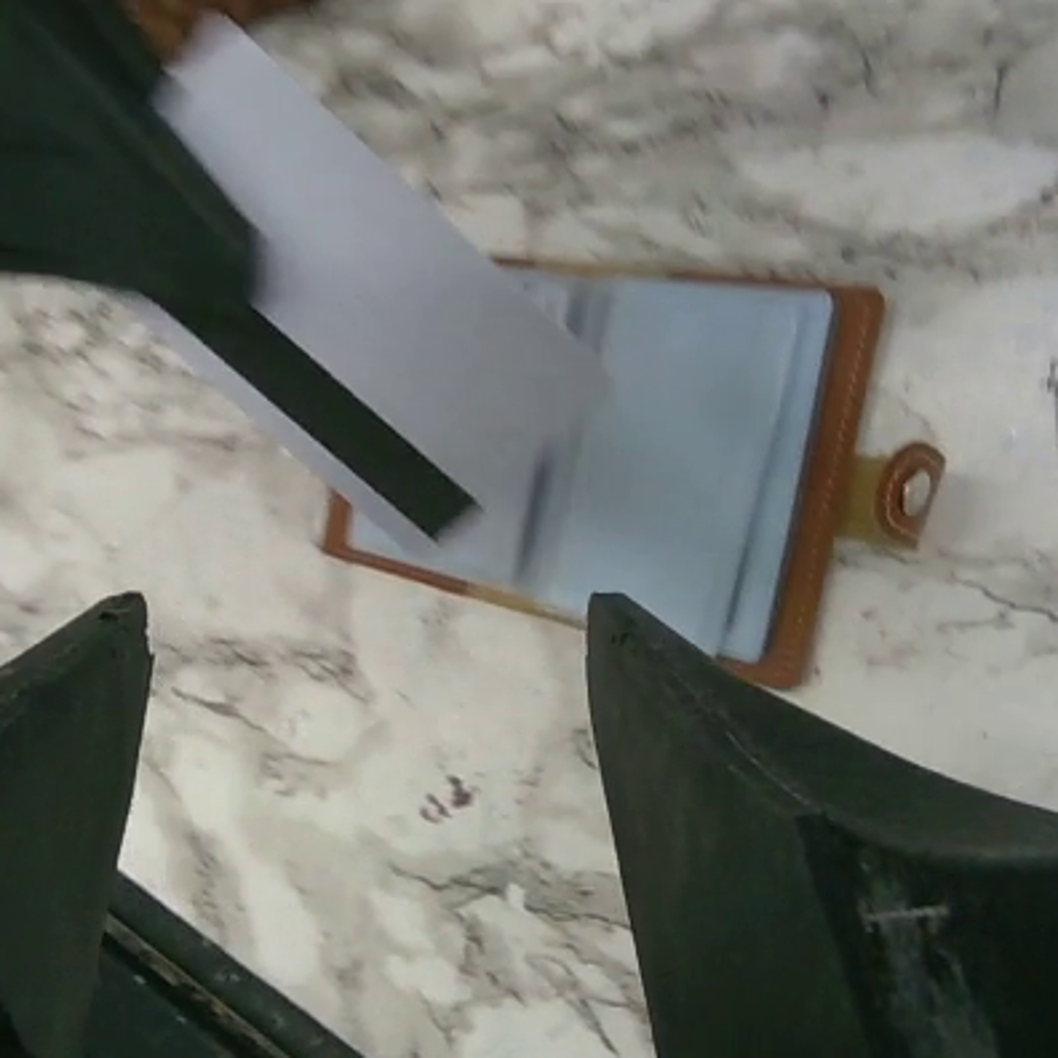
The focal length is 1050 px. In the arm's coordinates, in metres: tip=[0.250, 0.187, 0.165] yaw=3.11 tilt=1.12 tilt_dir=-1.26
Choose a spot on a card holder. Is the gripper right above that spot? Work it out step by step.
Card holder: at (850, 498)
Spot straight below the gripper: (715, 618)
Error right in the image ≈ 0.033 m
Error up in the image ≈ 0.030 m
Image right, in the arm's axes = (cos(yaw), sin(yaw)) = (cos(3.11), sin(3.11)) = (-1.000, 0.032)
Image up, in the arm's axes = (-sin(yaw), cos(yaw)) = (-0.032, -1.000)
Move = error right * image right + error up * image up = 0.033 * (-1.000, 0.032) + 0.030 * (-0.032, -1.000) = (-0.034, -0.029) m
Target = tip + move = (0.250, 0.187) + (-0.034, -0.029) = (0.216, 0.158) m
Length of the move = sqrt((-0.034)^2 + (-0.029)^2) = 0.045 m
Lined up (within 0.02 m)? 0.045 >= 0.02, so no
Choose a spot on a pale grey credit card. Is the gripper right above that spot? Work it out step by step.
Pale grey credit card: at (399, 305)
Spot straight below the gripper: (715, 618)
Error right in the image ≈ -0.009 m
Error up in the image ≈ 0.054 m
Image right, in the arm's axes = (cos(yaw), sin(yaw)) = (cos(3.11), sin(3.11)) = (-1.000, 0.032)
Image up, in the arm's axes = (-sin(yaw), cos(yaw)) = (-0.032, -1.000)
Move = error right * image right + error up * image up = -0.009 * (-1.000, 0.032) + 0.054 * (-0.032, -1.000) = (0.007, -0.054) m
Target = tip + move = (0.250, 0.187) + (0.007, -0.054) = (0.257, 0.133) m
Length of the move = sqrt(0.007^2 + (-0.054)^2) = 0.054 m
Lined up (within 0.02 m)? 0.054 >= 0.02, so no
